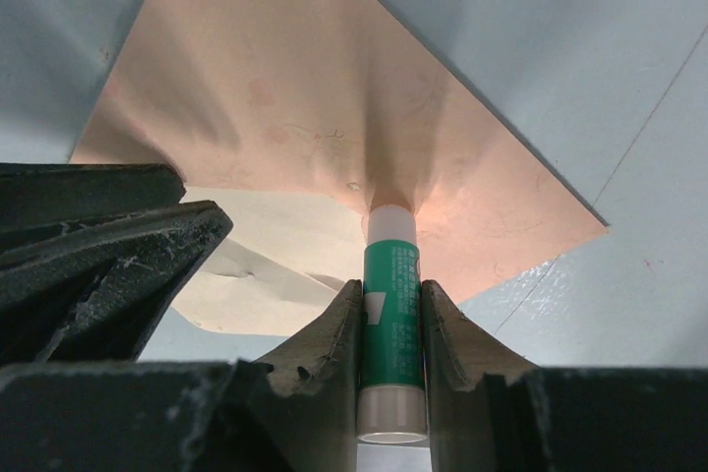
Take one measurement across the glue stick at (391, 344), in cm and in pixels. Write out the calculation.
True size ≈ 7.6 cm
Edge pixels: (391, 206), (391, 442)
Size in the image = 442 − 206 = 236 px
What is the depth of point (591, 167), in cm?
13.9
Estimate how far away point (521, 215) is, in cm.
15.8
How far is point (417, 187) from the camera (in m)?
0.147
